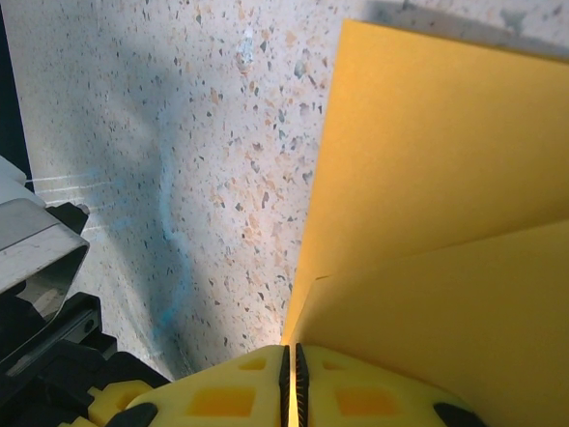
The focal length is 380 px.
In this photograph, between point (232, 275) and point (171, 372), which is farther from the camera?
point (171, 372)

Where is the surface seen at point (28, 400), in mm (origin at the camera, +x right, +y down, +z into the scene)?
(-85, 62, 124)

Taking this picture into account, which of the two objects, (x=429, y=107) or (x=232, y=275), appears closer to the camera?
(x=429, y=107)

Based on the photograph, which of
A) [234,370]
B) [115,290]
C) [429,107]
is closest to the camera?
[429,107]

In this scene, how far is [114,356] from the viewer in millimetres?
143

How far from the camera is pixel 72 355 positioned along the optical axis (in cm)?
13.8

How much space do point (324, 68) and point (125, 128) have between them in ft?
0.420

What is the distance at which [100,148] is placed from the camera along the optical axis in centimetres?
21.3

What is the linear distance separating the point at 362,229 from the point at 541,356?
1.26 inches

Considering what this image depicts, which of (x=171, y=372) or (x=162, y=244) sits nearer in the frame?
(x=162, y=244)

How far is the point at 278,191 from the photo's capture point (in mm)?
95

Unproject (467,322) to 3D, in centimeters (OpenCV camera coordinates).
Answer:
(2.7, 1.6, 5.5)

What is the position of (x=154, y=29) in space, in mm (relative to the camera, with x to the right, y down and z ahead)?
(-46, -64, 133)

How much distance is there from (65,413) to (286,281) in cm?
9.0

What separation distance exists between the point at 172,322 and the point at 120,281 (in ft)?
0.257

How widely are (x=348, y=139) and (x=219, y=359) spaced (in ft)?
0.353

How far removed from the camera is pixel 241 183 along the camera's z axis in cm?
10.8

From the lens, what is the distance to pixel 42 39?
11.02 inches

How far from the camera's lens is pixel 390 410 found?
0.204ft

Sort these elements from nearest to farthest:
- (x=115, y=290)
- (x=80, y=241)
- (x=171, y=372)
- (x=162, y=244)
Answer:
(x=80, y=241) < (x=162, y=244) < (x=171, y=372) < (x=115, y=290)

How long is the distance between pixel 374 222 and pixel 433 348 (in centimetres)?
2.3

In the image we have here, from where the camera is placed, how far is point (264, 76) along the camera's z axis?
0.092 meters

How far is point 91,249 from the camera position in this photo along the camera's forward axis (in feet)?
0.931
